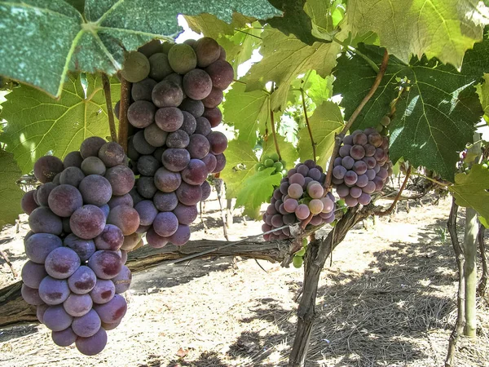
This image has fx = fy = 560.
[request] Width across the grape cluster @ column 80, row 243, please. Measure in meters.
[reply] Measured across, the grape cluster @ column 80, row 243 comes to 0.079 m.
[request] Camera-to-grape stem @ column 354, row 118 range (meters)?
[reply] The scene depth at the grape stem @ column 354, row 118 is 0.655 m.
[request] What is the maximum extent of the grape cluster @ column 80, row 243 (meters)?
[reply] Based on the photo, the length of the grape cluster @ column 80, row 243 is estimated at 0.142 m.
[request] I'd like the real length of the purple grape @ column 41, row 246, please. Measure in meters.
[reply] In real life, the purple grape @ column 41, row 246 is about 0.025 m long.
